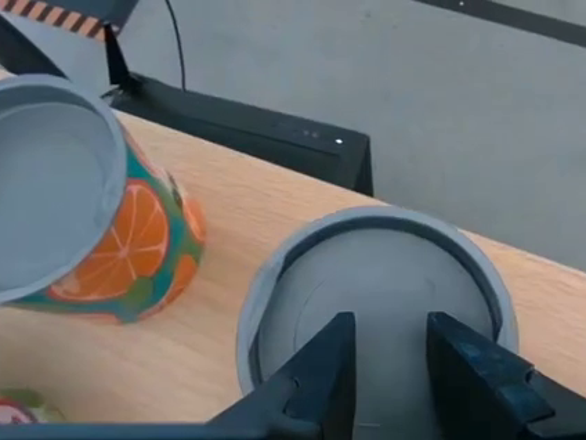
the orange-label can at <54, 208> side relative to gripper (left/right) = left
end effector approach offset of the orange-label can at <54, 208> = 0.019 metres
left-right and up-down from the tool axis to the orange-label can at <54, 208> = 0.090 metres left and 0.025 metres up
